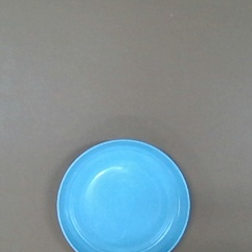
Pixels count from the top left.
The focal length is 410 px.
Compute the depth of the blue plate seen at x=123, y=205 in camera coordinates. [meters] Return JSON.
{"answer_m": 0.621}

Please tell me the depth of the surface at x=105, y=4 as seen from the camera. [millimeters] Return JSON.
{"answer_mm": 640}

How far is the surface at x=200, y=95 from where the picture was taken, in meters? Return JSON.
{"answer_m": 0.642}

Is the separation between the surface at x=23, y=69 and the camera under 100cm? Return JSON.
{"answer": true}

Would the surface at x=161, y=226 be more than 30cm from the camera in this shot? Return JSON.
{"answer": true}

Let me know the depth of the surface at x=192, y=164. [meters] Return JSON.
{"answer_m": 0.636}

